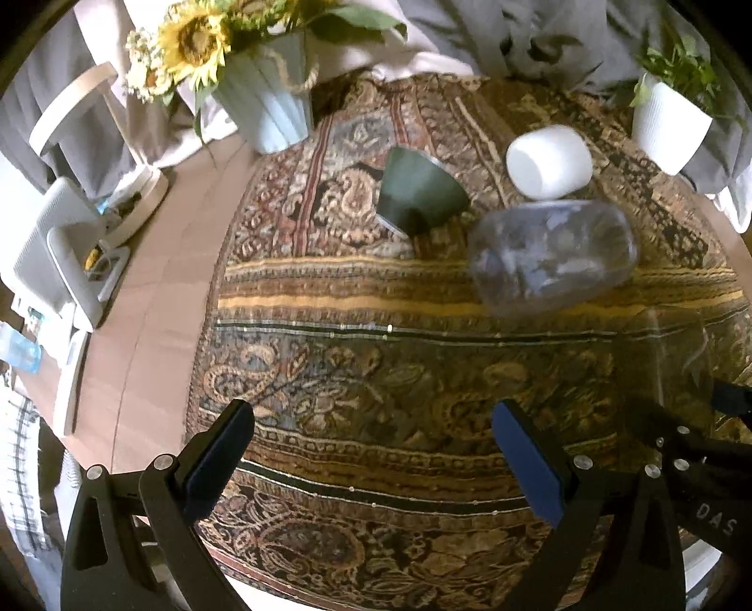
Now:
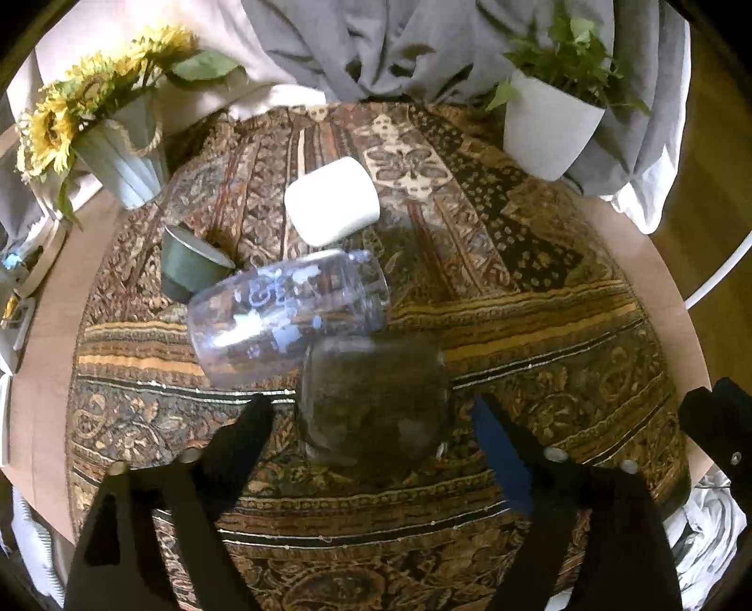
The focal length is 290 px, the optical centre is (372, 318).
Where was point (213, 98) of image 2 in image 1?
[360, 54]
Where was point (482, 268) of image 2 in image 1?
[654, 243]
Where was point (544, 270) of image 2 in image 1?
[689, 251]
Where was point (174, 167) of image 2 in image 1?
[317, 116]
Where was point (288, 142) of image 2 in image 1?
[449, 106]
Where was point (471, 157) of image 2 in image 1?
[613, 145]
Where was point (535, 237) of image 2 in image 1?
[677, 223]
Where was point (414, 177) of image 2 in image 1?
hidden
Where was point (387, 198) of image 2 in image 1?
hidden
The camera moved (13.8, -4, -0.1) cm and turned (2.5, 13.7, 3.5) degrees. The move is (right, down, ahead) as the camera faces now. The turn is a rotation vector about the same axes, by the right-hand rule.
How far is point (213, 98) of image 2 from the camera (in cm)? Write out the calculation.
In image 1: (360, 54)
Lens distortion: too large to triangulate
Estimated depth ≈ 31.1 cm
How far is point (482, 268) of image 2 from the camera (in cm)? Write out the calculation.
In image 1: (654, 243)
Lens distortion: too large to triangulate
Estimated depth ≈ 25.1 cm
